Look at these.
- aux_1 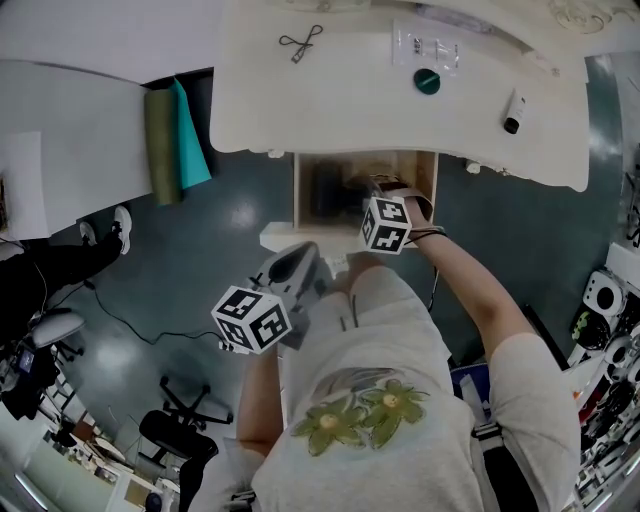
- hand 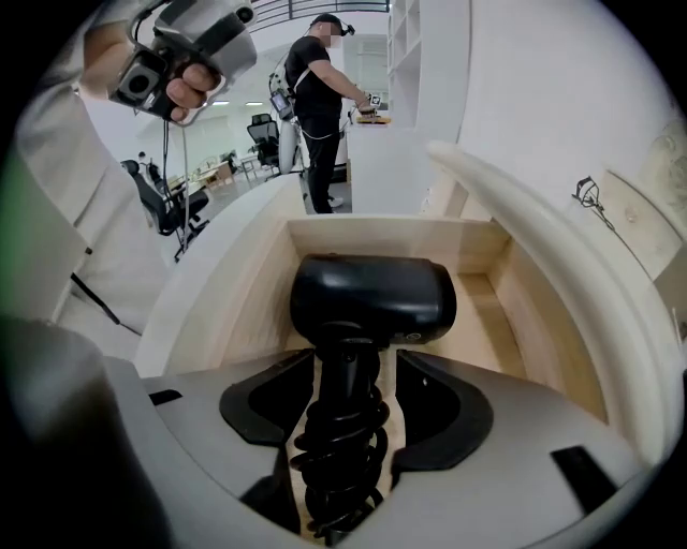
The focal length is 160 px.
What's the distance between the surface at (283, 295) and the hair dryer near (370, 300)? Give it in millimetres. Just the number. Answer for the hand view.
81
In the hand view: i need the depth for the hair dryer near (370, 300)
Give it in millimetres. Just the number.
105
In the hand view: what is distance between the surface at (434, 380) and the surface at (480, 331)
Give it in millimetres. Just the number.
131
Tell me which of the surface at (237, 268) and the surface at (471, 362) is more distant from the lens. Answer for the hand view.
surface at (471, 362)
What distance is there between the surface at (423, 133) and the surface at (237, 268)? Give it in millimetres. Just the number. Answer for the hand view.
1099
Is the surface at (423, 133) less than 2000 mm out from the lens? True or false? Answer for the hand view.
True.
